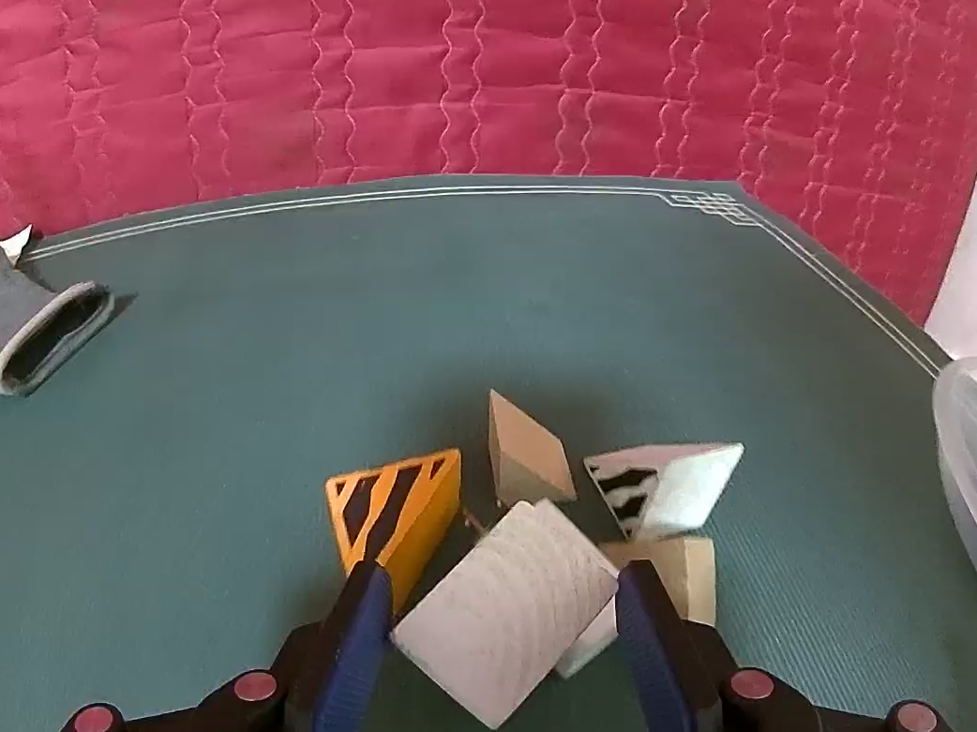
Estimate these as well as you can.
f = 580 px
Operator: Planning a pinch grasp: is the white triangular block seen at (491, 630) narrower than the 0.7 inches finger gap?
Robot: No
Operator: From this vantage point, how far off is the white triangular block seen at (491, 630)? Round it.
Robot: 4 inches
